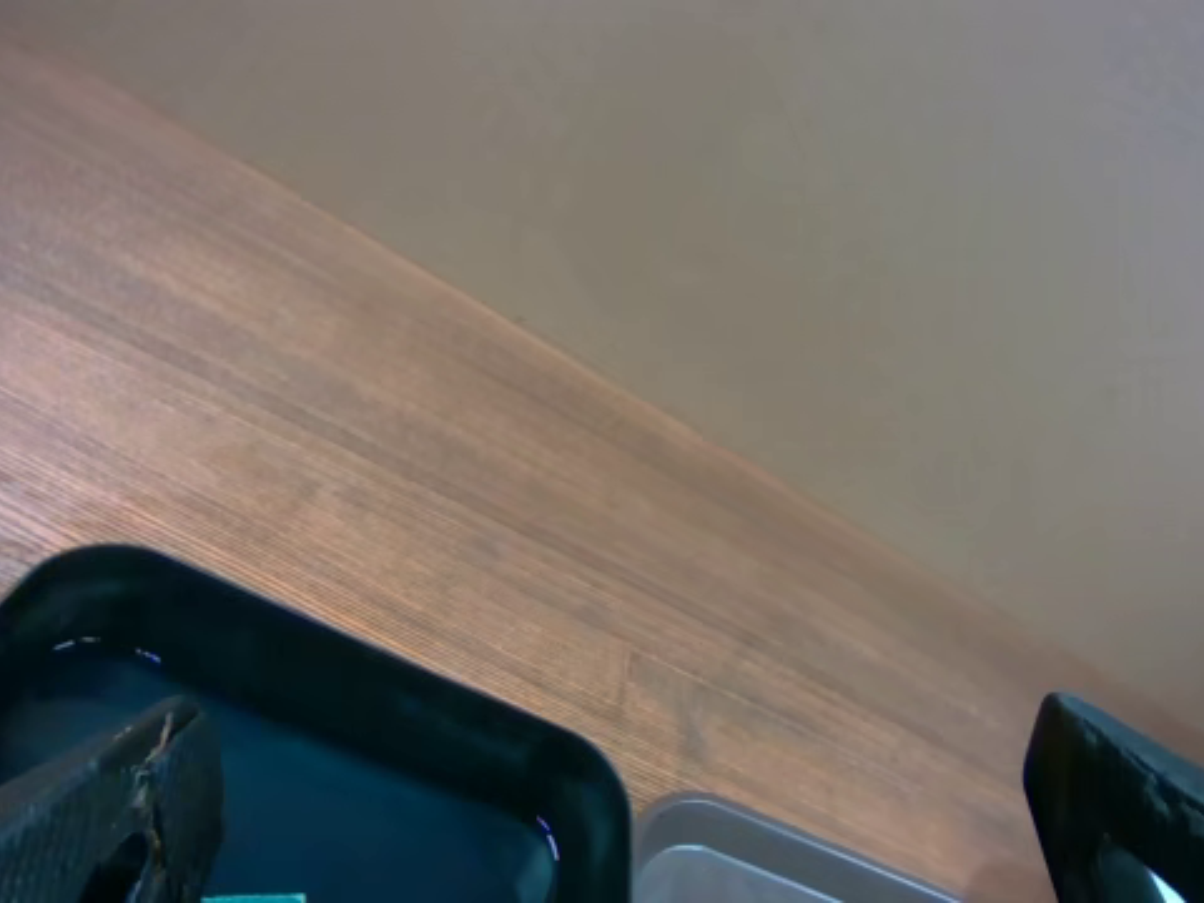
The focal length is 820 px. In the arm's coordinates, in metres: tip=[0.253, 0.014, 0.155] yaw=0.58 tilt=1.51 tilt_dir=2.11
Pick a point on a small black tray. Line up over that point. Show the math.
Small black tray: at (412, 793)
Spot straight below the gripper: below the image
Offset right in the image ≈ 0.023 m
Offset up in the image ≈ 0.108 m
Image right, in the arm's axes = (cos(yaw), sin(yaw)) = (cos(0.58), sin(0.58)) = (0.836, 0.548)
Image up, in the arm's axes = (-sin(yaw), cos(yaw)) = (-0.548, 0.836)
Move = offset right × image right + offset up × image up = 0.023 × (0.836, 0.548) + 0.108 × (-0.548, 0.836) = (-0.040, 0.103) m
New position = tip + move = (0.253, 0.014) + (-0.040, 0.103) = (0.213, 0.117) m
Length of the move = √((-0.040)² + 0.103²) = 0.110 m
Already lined up (within 0.02 m)? 0.110 ≥ 0.02, so no
